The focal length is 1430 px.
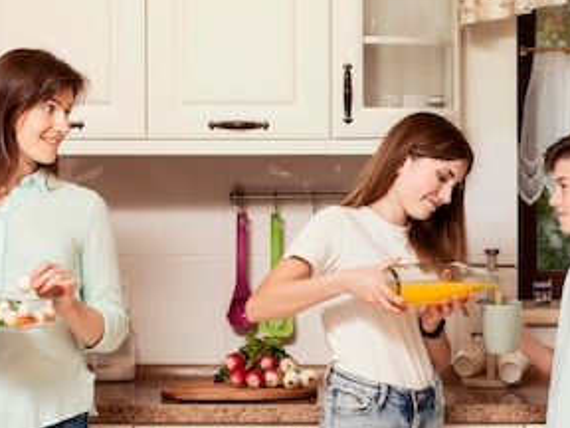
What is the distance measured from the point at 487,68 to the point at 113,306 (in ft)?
4.36

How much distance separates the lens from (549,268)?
145 inches

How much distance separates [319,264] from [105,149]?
80 cm

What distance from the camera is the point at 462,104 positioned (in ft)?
11.4

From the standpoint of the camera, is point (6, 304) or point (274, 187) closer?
point (6, 304)

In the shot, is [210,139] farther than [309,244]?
Yes

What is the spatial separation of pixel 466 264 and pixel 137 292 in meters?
1.15

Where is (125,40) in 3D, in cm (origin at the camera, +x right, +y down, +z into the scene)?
(-35, -38, 318)

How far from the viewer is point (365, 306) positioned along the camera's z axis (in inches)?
103

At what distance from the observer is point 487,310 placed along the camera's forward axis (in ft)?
9.25

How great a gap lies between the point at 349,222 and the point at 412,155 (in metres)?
0.17

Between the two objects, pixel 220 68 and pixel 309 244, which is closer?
pixel 309 244

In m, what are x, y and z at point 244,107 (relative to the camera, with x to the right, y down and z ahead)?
(-0.09, -0.23, 3.18)

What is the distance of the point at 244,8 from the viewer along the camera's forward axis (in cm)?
318

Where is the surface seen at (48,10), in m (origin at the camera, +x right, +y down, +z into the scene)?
(-0.51, -0.44, 3.19)

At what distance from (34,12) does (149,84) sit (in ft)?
0.95

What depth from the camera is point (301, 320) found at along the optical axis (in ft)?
11.6

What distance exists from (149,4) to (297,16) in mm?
326

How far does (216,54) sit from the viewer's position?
3181 millimetres

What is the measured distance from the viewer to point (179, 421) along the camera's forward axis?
3007 millimetres

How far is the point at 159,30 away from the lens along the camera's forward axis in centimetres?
319
